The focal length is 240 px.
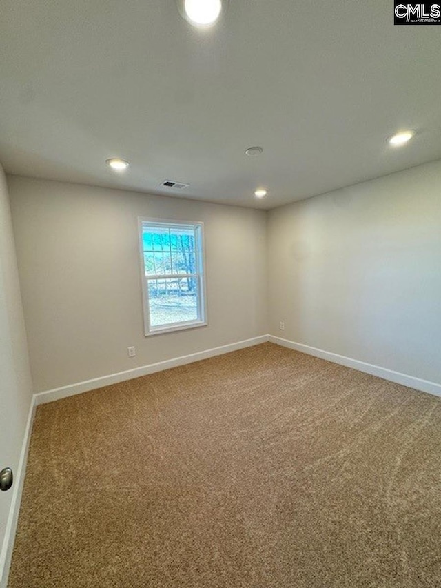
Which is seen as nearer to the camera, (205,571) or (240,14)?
(240,14)

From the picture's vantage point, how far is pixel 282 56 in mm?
1161

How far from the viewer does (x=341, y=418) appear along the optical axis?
2.25 meters

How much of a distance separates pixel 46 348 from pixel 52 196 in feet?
5.46

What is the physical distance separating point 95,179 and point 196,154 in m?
1.27

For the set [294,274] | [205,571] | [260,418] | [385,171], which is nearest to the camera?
[205,571]

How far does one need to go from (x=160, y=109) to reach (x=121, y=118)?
0.29 m

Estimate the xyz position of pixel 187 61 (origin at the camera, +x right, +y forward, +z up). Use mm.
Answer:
(-162, 1172, 1131)

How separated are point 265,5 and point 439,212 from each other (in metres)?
2.58

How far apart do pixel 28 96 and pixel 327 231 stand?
11.1 ft

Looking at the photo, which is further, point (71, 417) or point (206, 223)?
point (206, 223)

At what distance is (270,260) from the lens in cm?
442

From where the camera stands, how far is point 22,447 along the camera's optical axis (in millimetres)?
1808

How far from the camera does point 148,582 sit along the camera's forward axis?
1.11 metres

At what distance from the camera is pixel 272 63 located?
3.94 feet

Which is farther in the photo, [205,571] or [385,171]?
[385,171]

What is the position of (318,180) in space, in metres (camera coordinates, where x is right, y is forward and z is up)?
(1.19, 2.93, 1.37)

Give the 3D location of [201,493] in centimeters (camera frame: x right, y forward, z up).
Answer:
(-12, 154, -128)

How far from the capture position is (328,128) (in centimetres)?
179

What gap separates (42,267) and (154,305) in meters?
1.36

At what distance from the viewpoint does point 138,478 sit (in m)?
1.67

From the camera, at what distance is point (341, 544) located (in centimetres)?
124

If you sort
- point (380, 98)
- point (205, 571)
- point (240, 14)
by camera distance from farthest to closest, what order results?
point (380, 98), point (205, 571), point (240, 14)
